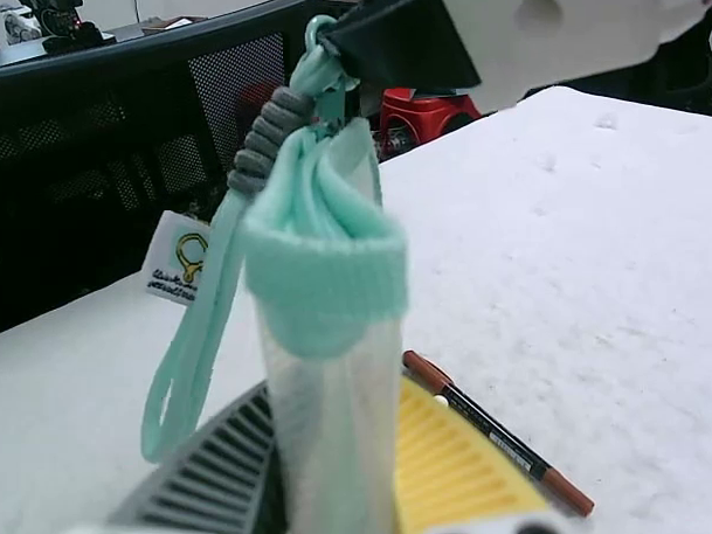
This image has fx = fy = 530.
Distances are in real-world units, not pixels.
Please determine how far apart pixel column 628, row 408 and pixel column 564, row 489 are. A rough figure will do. I get 71 millimeters.
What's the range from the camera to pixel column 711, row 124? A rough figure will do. Roughly 549 millimeters from the viewpoint.
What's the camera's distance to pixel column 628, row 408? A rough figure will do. Roughly 297 millimeters from the viewpoint.
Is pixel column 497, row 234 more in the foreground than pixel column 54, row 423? No
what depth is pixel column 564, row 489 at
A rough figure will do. It's roughly 259 millimeters from the lens.
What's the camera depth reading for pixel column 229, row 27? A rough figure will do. It's 531 millimeters away.
